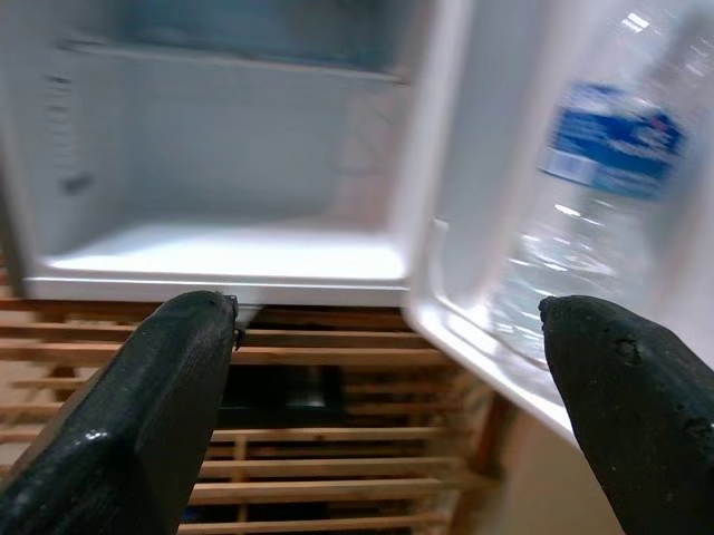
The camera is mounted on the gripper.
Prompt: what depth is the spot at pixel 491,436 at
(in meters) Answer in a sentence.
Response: Relative to the camera, the spot at pixel 491,436 sits at a depth of 0.567 meters.

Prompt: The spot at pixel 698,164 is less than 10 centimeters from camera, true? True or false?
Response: false

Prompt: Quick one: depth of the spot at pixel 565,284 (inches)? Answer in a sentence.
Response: In this image, the depth of the spot at pixel 565,284 is roughly 9.5 inches.

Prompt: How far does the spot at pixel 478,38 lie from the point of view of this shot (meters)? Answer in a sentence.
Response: The spot at pixel 478,38 appears at a camera distance of 0.267 meters.

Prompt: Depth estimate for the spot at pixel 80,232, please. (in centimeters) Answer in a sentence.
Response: The z-distance from the camera to the spot at pixel 80,232 is 45.8 centimeters.

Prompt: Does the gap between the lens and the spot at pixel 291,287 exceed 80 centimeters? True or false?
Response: false

